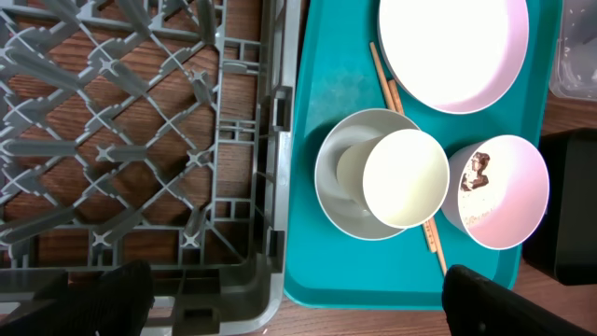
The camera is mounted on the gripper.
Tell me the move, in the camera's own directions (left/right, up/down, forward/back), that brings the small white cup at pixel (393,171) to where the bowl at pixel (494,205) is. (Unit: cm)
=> 15.5 to the right / 4.1 down / 11.5 forward
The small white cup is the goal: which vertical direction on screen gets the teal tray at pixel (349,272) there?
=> up
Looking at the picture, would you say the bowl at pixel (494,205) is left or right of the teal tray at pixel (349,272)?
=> right
